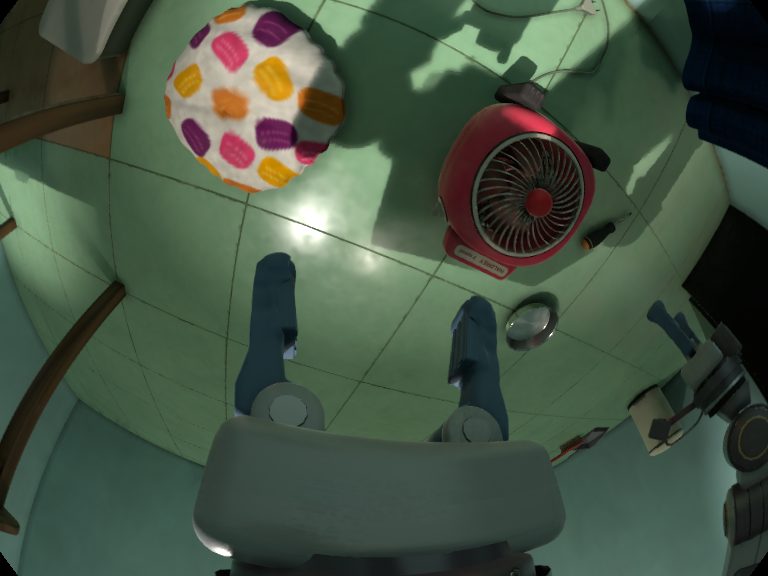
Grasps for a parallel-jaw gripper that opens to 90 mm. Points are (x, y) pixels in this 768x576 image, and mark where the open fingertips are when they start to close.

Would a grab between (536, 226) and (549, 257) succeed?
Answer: Yes

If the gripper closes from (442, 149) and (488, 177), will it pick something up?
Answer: Yes

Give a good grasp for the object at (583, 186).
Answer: [[435, 174], [492, 192]]

